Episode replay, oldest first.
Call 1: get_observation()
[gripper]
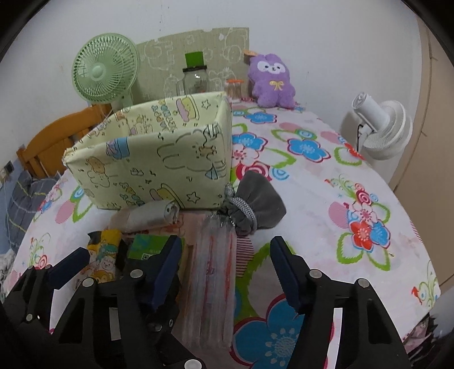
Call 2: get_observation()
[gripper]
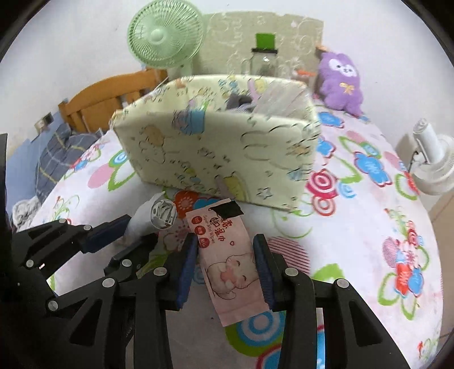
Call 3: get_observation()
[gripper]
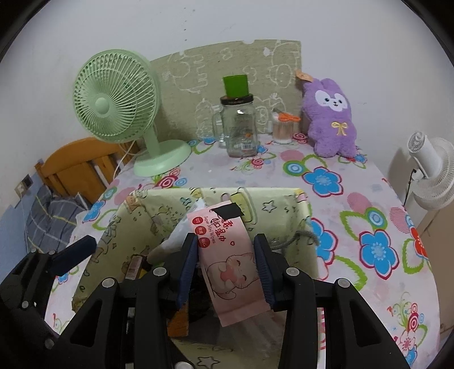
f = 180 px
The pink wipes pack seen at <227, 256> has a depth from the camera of 11.6 cm.
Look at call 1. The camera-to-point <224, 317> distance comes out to 9.5 cm.
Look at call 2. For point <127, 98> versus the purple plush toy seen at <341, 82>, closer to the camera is the purple plush toy seen at <341, 82>.
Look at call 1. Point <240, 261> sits 15.0 cm from the camera.
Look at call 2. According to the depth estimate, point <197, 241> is 11.9 cm from the camera.
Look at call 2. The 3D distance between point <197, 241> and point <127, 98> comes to 81.9 cm.
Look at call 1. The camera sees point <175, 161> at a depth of 14.9 cm.
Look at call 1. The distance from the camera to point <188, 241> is 16.1 cm.
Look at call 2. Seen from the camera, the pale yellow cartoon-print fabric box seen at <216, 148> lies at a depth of 13.5 cm.
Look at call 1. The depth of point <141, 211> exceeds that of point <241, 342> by 7.1 cm.
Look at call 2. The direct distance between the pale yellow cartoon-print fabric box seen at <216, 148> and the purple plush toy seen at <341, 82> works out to 45.7 cm.
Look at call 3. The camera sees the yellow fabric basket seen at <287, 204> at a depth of 15.9 cm.
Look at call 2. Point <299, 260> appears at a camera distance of 13.7 cm.
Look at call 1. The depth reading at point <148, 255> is 13.4 cm.
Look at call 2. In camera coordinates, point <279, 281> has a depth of 7.2 cm.
